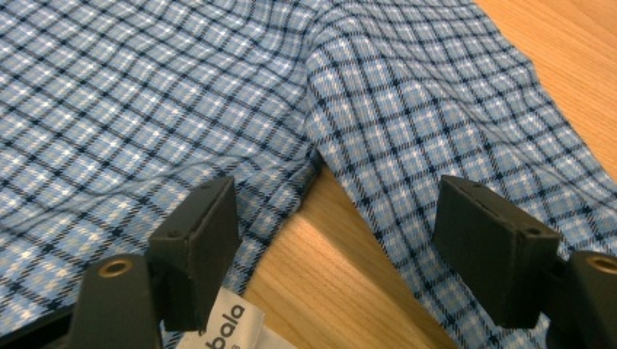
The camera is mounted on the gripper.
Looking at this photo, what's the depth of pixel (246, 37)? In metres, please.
0.147 metres
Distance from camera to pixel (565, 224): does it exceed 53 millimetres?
Yes
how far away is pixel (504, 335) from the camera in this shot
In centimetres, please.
8.5 centimetres
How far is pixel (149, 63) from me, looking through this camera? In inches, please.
5.4 inches
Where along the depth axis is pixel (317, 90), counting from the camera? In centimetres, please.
10.8 centimetres
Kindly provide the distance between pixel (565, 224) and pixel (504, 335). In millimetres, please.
53 millimetres
